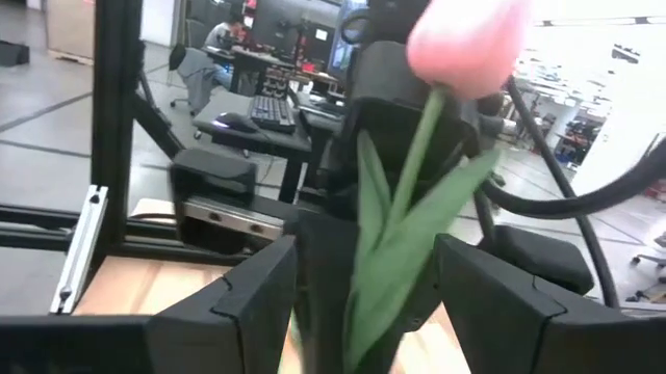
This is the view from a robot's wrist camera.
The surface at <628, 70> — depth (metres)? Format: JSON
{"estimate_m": 4.201}

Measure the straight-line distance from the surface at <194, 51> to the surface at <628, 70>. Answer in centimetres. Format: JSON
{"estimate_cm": 516.1}

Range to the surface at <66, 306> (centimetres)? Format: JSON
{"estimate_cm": 37.4}

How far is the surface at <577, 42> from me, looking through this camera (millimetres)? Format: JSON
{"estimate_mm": 4330}

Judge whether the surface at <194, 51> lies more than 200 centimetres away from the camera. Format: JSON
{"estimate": true}

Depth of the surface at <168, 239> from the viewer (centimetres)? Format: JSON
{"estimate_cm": 52.7}

